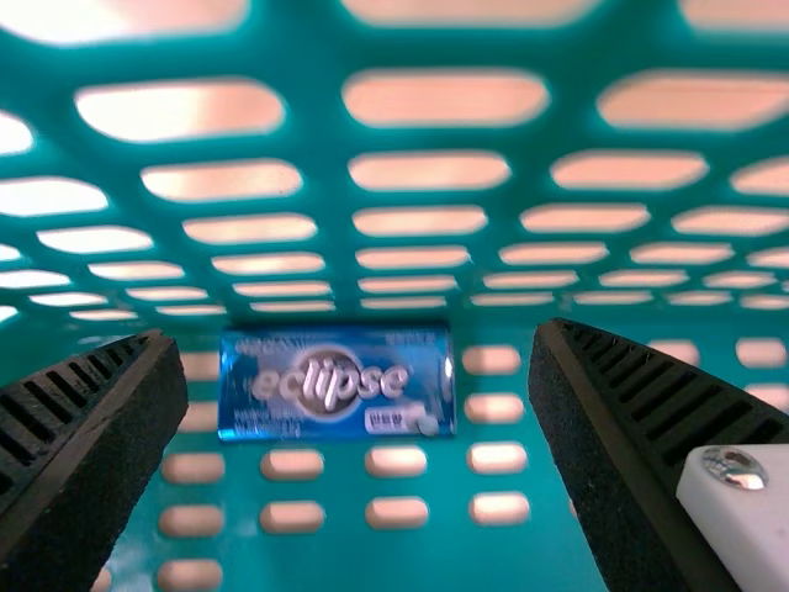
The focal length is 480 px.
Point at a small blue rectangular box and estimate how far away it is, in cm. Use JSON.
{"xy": [343, 381], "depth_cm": 15.6}
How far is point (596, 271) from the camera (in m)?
0.13
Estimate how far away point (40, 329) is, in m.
0.16
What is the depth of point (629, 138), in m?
0.07
